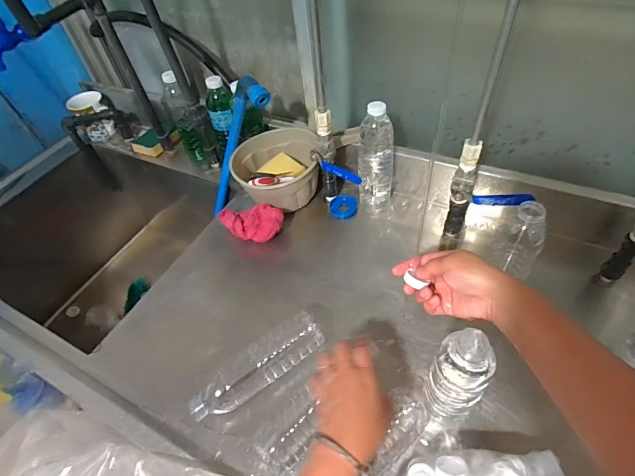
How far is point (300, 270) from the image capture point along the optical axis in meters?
0.69

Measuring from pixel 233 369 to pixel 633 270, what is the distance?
659mm

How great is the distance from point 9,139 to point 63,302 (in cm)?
49.6

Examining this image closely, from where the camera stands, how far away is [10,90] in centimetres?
104.4

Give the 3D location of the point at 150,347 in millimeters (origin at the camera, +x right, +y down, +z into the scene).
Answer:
(-272, 178, 618)

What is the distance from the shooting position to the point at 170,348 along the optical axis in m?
0.62

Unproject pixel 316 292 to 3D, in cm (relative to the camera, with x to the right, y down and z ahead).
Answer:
(-0.1, 9.5, 65.6)

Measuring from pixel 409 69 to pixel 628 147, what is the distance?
378mm

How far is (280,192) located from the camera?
716 millimetres

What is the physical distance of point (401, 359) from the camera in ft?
1.81

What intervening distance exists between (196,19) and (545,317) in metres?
0.95

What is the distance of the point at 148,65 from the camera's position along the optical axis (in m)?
0.90

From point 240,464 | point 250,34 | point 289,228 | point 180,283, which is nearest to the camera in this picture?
point 240,464

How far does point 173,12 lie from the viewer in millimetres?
910

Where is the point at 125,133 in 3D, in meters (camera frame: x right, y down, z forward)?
(-0.510, -0.280, 1.003)

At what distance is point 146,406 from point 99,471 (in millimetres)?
93

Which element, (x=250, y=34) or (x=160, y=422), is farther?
(x=250, y=34)

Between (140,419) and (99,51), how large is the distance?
1.04m

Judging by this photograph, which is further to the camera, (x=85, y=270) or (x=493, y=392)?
(x=85, y=270)

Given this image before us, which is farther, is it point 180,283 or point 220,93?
point 220,93

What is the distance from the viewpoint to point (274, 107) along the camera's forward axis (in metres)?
0.96

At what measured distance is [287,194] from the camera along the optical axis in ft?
2.38

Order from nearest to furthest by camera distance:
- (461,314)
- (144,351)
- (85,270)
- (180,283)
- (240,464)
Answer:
(461,314)
(240,464)
(144,351)
(180,283)
(85,270)
